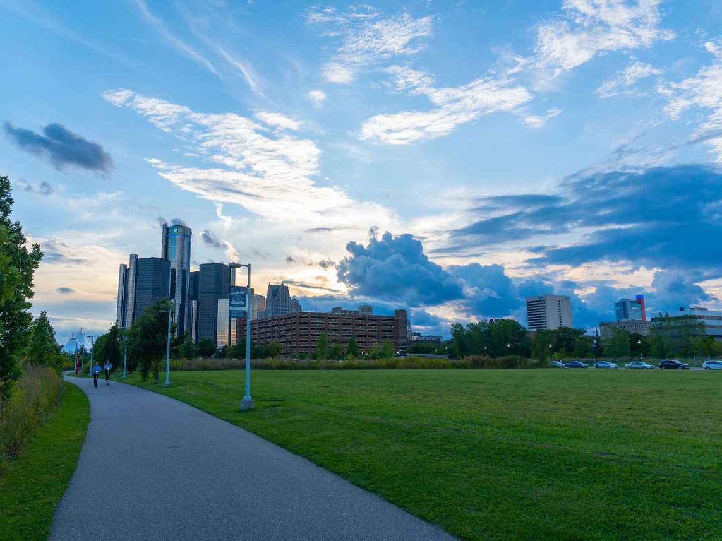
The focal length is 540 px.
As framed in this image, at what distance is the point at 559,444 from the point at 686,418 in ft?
28.1

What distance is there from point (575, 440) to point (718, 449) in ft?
9.72

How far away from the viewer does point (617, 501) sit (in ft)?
27.2

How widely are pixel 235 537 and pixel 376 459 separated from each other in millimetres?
5086

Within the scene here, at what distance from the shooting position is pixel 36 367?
106ft

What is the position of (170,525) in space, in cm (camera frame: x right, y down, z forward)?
(-266, 356, 747)

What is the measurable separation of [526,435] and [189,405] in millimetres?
17354

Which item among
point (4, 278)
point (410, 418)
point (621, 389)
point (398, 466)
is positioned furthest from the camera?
point (621, 389)

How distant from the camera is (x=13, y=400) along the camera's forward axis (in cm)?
1641

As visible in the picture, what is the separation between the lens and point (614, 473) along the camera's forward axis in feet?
31.6

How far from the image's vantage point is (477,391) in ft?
99.1

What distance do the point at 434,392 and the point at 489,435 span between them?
15736 mm

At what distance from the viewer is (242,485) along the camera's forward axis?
381 inches

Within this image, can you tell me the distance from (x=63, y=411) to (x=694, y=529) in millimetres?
22631

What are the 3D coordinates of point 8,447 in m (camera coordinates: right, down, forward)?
(-7.92, 4.00, 12.04)

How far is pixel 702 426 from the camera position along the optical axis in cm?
1585

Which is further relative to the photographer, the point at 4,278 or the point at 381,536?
the point at 4,278

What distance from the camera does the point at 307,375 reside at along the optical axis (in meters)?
54.9

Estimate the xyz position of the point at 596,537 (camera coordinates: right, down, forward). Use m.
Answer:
(3.09, 3.50, 7.00)

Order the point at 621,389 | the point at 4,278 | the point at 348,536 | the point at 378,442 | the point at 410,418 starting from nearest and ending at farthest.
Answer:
the point at 348,536 < the point at 4,278 < the point at 378,442 < the point at 410,418 < the point at 621,389

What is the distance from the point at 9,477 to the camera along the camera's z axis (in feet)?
33.9

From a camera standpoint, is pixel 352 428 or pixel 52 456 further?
pixel 352 428

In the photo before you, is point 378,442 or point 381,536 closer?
point 381,536
